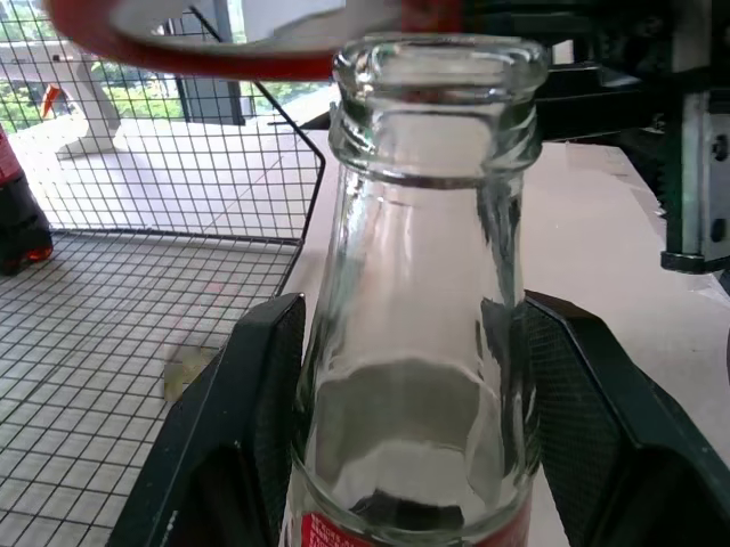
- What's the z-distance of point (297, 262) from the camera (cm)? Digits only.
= 32.9
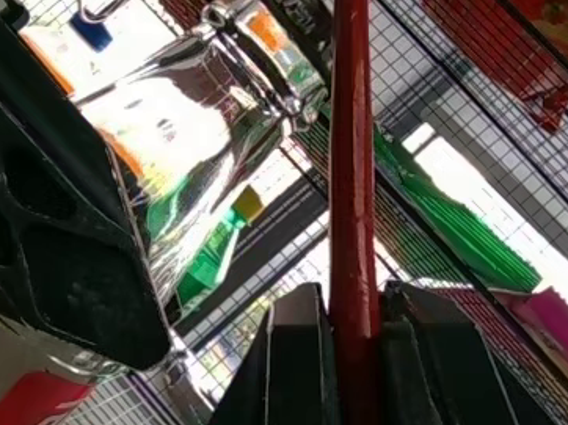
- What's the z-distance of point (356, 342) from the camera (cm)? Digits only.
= 7.9
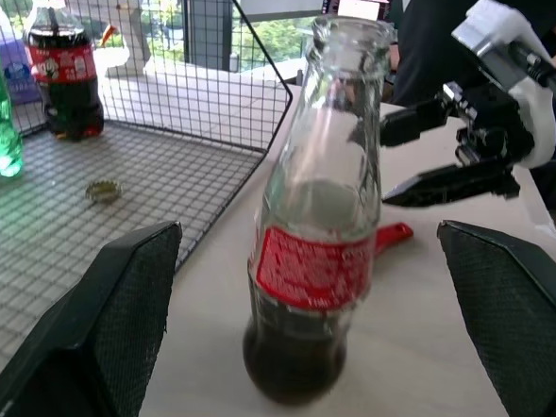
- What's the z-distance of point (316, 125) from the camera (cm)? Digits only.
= 13.9
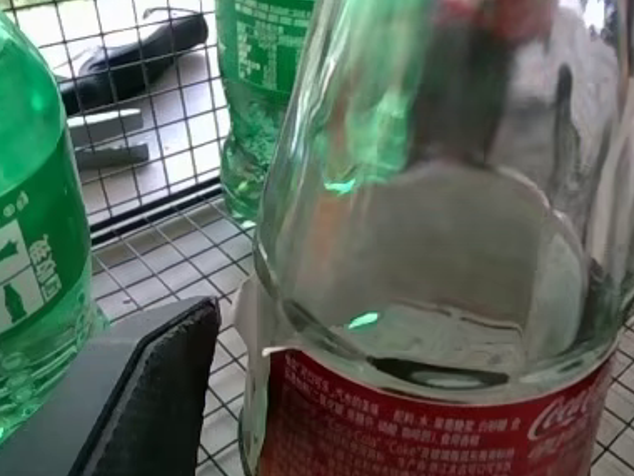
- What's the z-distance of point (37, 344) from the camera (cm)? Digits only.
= 12.6
